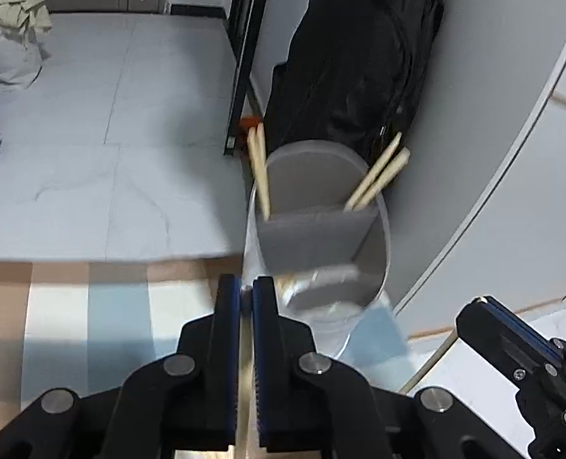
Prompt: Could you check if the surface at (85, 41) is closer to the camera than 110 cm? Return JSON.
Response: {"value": false}

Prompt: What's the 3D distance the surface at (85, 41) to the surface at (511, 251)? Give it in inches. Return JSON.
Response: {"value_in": 76.3}

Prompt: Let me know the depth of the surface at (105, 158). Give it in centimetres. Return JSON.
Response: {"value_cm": 105.5}

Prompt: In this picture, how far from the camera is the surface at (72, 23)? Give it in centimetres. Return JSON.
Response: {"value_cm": 170.1}

